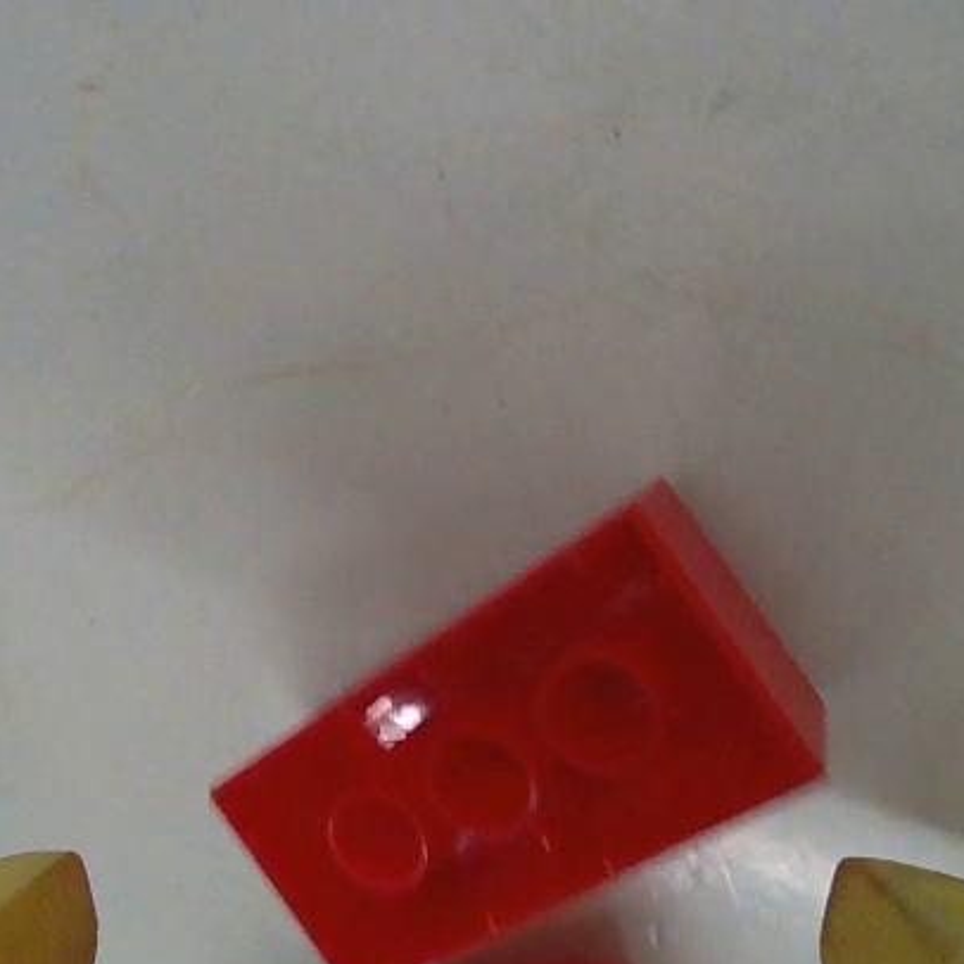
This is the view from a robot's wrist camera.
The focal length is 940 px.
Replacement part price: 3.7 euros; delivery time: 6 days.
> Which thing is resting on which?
The red toy brick is resting on the pale, shiny surface.
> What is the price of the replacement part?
3.7 euros
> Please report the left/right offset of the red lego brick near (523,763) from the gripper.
0.3 in to the right.
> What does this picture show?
A red plastic toy brick lies on a whitish surface, with the tips of two yellowish gripper fingers at the bottom corners.
